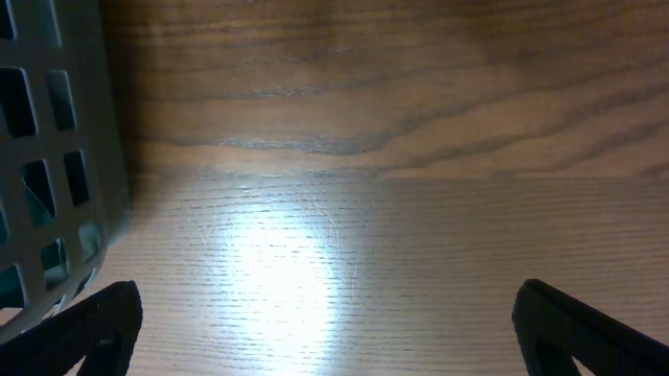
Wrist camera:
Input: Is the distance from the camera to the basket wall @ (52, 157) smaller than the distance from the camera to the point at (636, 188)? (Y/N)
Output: Y.
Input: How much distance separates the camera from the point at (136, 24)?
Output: 18.9 centimeters.
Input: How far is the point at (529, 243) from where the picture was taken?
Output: 20.5 centimeters.
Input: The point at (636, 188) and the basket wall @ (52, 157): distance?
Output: 29.7 centimeters.
